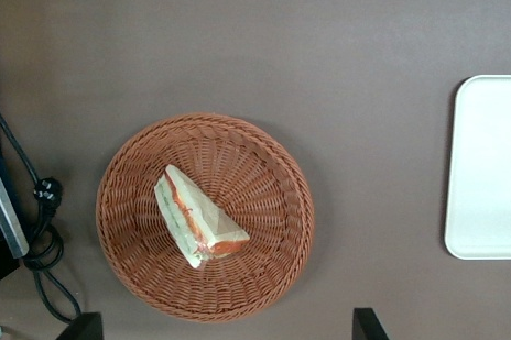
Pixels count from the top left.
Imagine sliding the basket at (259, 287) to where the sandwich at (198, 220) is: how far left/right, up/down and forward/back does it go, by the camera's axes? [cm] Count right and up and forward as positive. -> (-6.9, 10.6, -8.6)
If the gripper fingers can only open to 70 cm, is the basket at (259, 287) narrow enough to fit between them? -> Yes
